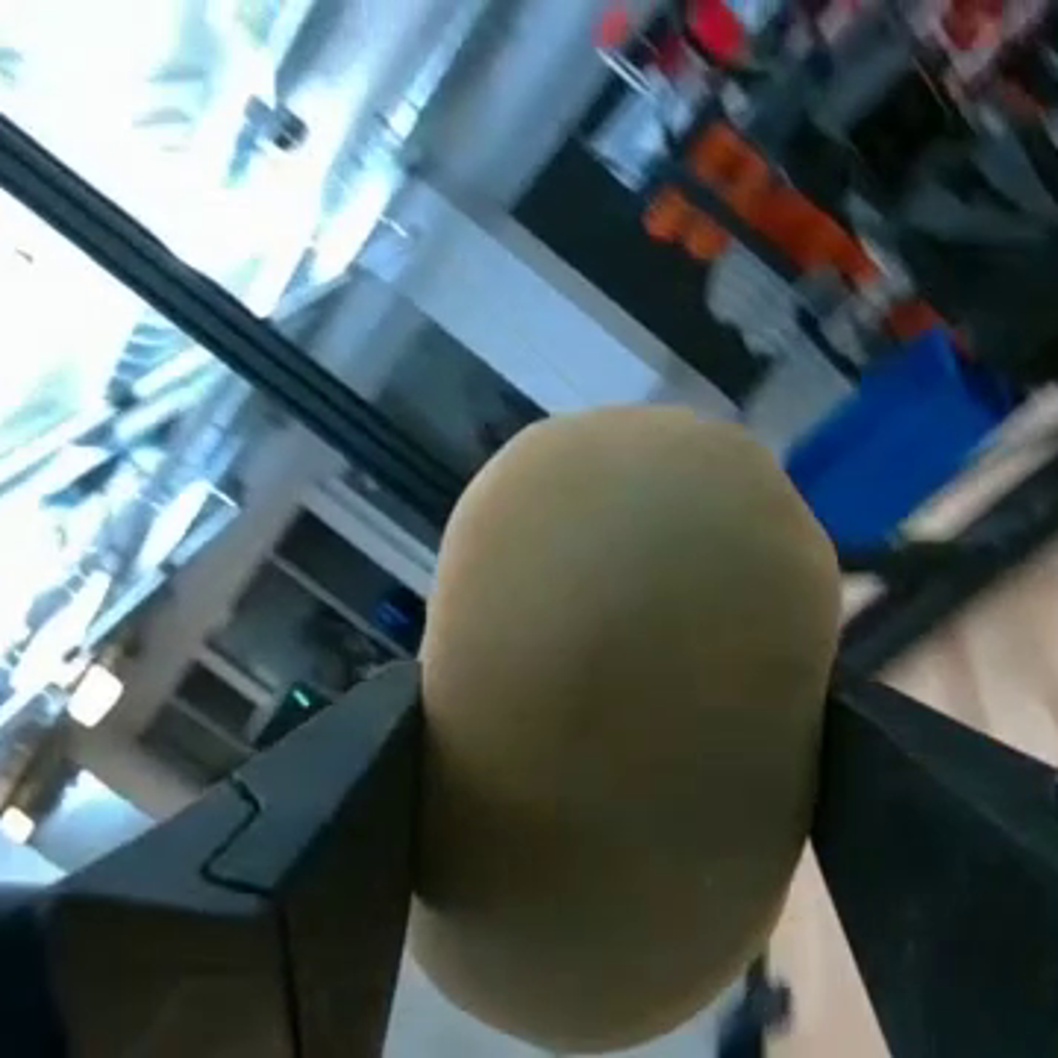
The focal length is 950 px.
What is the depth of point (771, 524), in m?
0.09
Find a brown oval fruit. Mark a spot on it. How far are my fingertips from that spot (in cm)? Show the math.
Where the fingertips would meet: at (605, 696), depth ≈ 10.9 cm
Brown oval fruit: at (636, 601), depth ≈ 8.3 cm
Ahead = object depth − fingertip depth = 8.3 − 10.9 = -2.6 cm
Right of the fingertips ≈ 0.0 cm
Down from the fingertips ≈ -1.3 cm
Total distance = √(ahead² + right² + down²) = √((-2.6)² + 0.0² + (-1.3)²) = 2.9 cm
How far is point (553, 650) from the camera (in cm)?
8.4
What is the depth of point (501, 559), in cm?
8.8
